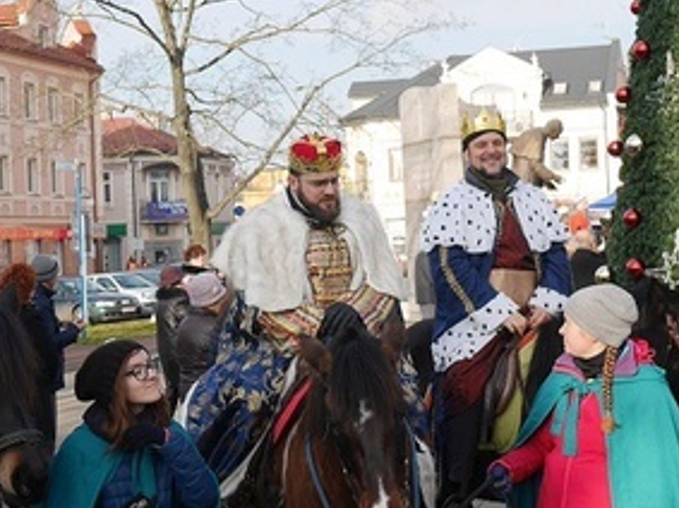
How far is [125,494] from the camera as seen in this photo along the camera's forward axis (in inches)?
189

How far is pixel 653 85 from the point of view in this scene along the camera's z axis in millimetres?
8167

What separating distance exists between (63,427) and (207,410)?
11.6 meters

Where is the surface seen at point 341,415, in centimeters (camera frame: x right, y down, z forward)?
(1, 57, 520)

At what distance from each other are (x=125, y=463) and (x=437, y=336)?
258 centimetres

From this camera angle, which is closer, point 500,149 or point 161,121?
point 500,149

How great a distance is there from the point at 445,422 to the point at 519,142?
15.4ft

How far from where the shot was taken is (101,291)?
43.1 meters

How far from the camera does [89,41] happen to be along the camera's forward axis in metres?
70.4

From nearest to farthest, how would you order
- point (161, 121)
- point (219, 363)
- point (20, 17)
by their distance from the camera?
1. point (219, 363)
2. point (161, 121)
3. point (20, 17)

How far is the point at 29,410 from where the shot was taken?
4744 mm

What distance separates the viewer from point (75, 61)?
219 ft

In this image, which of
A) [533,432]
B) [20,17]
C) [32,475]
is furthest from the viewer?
[20,17]

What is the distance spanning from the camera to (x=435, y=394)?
6988 mm

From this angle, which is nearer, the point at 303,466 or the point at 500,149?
the point at 303,466

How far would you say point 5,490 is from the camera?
4.66 meters

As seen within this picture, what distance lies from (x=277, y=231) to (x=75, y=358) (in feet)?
72.7

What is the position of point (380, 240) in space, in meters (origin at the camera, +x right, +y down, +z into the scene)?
(0.19, -0.06, 6.95)

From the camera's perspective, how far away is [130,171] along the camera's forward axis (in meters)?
79.5

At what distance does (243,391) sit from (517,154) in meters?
4.81

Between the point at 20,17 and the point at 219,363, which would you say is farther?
the point at 20,17

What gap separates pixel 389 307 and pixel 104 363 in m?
2.16

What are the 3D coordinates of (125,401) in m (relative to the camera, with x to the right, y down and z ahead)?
(-0.69, 0.48, 4.80)
